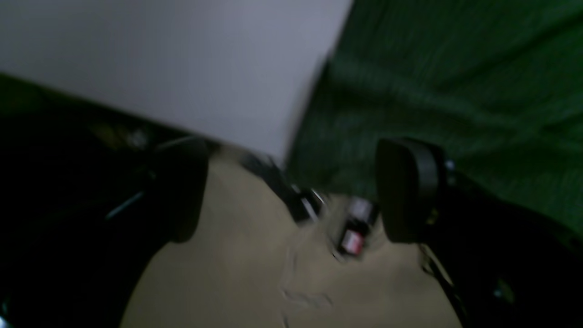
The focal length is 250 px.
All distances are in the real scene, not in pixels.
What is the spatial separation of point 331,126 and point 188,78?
92 millimetres

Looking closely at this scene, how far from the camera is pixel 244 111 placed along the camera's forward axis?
15.6 centimetres

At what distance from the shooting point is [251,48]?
14.3 cm

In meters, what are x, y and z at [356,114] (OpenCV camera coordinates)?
(0.038, -0.033, 0.157)

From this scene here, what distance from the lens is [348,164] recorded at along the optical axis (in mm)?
165

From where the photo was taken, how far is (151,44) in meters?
0.143

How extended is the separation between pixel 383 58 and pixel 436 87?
0.124 feet

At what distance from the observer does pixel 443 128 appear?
158mm

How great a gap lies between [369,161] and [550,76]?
0.120m

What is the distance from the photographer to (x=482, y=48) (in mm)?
144

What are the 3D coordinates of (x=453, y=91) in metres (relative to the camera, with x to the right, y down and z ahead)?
(0.097, -0.046, 0.151)

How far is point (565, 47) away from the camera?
0.143 metres

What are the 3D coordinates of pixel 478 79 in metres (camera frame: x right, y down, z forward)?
(0.111, -0.053, 0.150)

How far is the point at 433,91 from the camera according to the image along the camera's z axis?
5.94 inches

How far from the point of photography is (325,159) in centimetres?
16.5

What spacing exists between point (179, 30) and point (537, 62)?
21.3cm

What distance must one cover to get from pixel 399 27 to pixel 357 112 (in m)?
0.052

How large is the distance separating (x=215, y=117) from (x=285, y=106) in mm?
45
